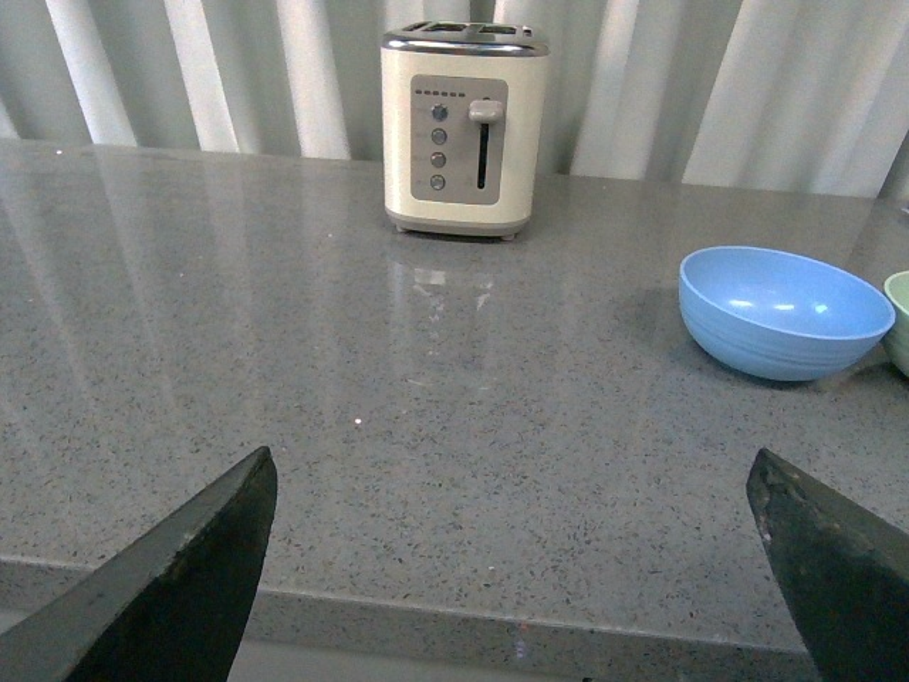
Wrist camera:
What's the forward offset of the blue bowl at pixel column 781, row 316 from the fingertips along the tool axis? (in cm) Answer: The axial distance from the jaws to the blue bowl at pixel column 781, row 316 is 30.5cm.
left or right of the jaws: the blue bowl at pixel column 781, row 316 Answer: For alignment with the blue bowl at pixel column 781, row 316, the direction of travel is right.
